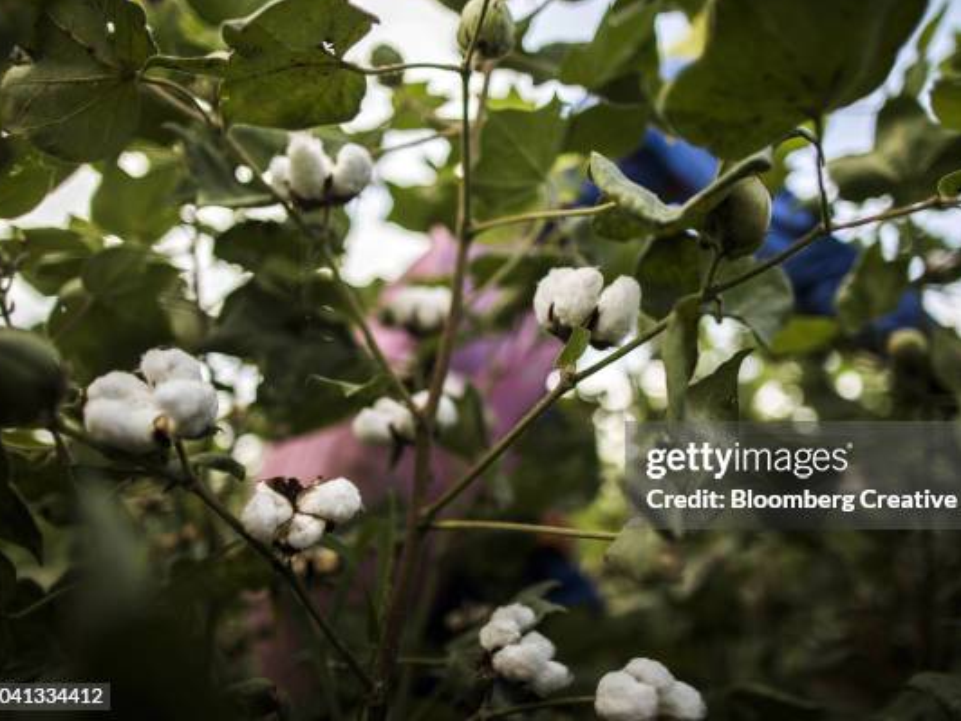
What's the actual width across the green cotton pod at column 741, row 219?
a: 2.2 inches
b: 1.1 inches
b
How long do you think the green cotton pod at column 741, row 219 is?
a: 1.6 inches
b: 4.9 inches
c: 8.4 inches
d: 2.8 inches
a
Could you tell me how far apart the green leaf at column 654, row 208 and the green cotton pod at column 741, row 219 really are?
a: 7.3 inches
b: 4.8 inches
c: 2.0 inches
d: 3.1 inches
c
